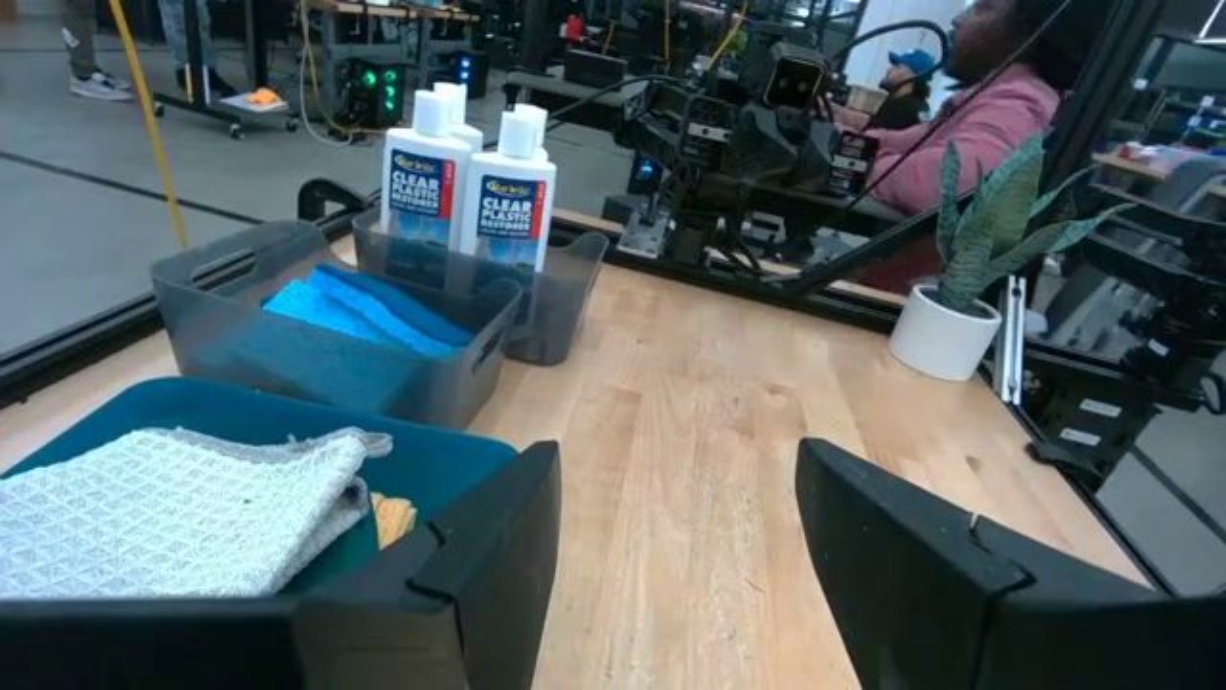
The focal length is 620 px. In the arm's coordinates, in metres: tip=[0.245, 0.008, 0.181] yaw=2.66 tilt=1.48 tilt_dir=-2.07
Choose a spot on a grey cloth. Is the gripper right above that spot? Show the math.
Grey cloth: at (175, 503)
Going straight down, the gripper lands: below the image
Error right in the image ~ -0.138 m
Error up in the image ~ 0.069 m
Image right, in the arm's axes = (cos(yaw), sin(yaw)) = (cos(2.66), sin(2.66)) = (-0.886, 0.463)
Image up, in the arm's axes = (-sin(yaw), cos(yaw)) = (-0.463, -0.886)
Move = error right * image right + error up * image up = -0.138 * (-0.886, 0.463) + 0.069 * (-0.463, -0.886) = (0.090, -0.125) m
Goal = tip + move = (0.245, 0.008) + (0.090, -0.125) = (0.335, -0.117) m
Distance to move = sqrt(0.090**2 + (-0.125)**2) = 0.154 m
Lined up (within 0.02 m)? 0.154 >= 0.02, so no
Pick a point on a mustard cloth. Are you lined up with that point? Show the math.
Mustard cloth: at (393, 516)
Going straight down, the gripper lands: below the image
Error right in the image ~ -0.081 m
Error up in the image ~ 0.120 m
Image right, in the arm's axes = (cos(yaw), sin(yaw)) = (cos(2.66), sin(2.66)) = (-0.886, 0.463)
Image up, in the arm's axes = (-sin(yaw), cos(yaw)) = (-0.463, -0.886)
Move = error right * image right + error up * image up = -0.081 * (-0.886, 0.463) + 0.120 * (-0.463, -0.886) = (0.016, -0.144) m
Goal = tip + move = (0.245, 0.008) + (0.016, -0.144) = (0.261, -0.136) m
Distance to move = sqrt(0.016**2 + (-0.144)**2) = 0.145 m
Lined up (within 0.02 m)? 0.145 >= 0.02, so no
